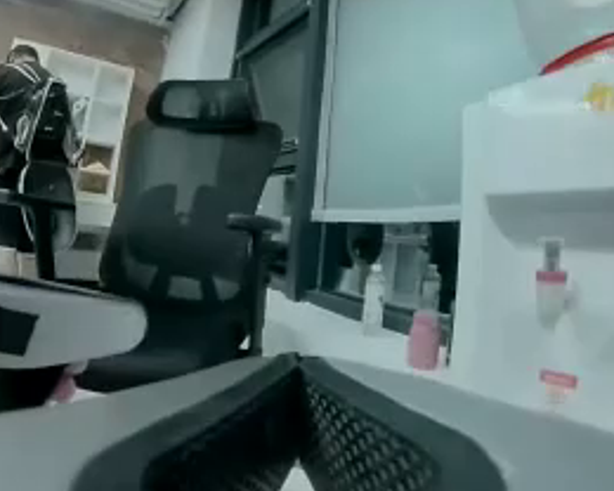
the spot at (157, 164) z-depth	103 centimeters
sensor-to-spot at (579, 168) distance	24 centimeters
measured distance the spot at (286, 454) to the spot at (192, 277)	95 centimeters
real distance the spot at (272, 60) to the spot at (579, 168)	208 centimeters
farther one between the spot at (272, 60) and the spot at (213, 345)	The spot at (272, 60)
